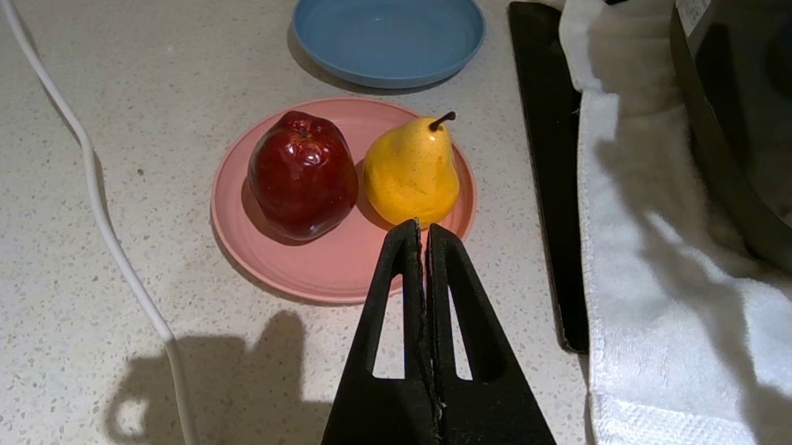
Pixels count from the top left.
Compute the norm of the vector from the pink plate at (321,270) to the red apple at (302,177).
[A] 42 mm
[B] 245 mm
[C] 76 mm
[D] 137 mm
C
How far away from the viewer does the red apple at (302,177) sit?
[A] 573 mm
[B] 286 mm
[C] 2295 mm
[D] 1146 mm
B
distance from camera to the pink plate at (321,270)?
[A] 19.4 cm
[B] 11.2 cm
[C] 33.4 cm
C
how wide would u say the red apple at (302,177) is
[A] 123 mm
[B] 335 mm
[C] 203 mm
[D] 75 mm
D
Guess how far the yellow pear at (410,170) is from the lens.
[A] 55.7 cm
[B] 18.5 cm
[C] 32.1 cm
C
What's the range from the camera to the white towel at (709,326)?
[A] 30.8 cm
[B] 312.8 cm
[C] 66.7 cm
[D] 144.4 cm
A
